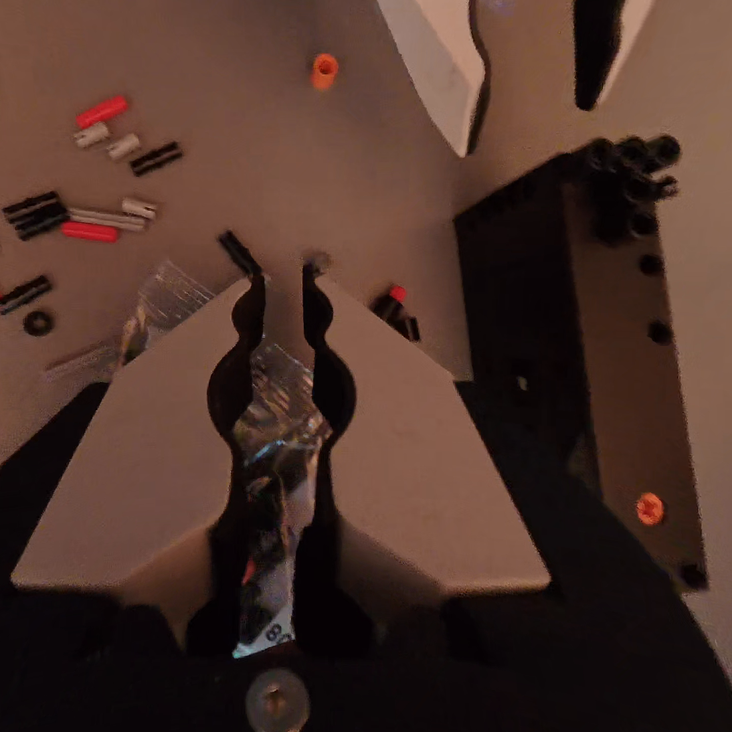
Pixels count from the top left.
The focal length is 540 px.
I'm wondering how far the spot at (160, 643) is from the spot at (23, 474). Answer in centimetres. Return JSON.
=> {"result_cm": 3.4}
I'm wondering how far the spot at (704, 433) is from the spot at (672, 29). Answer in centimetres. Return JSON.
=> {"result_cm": 14.6}
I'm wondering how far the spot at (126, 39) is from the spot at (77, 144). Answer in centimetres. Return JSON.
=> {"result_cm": 3.8}
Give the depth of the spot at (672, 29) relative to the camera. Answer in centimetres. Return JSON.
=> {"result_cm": 20.9}
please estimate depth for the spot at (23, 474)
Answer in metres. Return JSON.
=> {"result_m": 0.071}
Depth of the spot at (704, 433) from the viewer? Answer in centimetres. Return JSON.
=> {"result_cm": 21.3}
